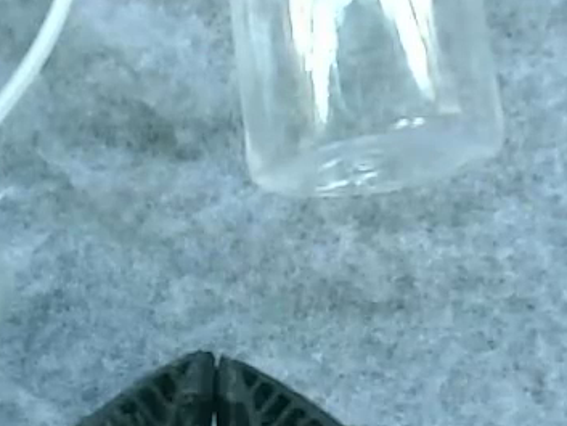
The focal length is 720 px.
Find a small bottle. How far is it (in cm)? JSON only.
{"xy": [368, 76], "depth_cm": 14.2}
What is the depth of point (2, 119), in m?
0.143
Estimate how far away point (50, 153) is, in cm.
14.1
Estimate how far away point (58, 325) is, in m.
0.136
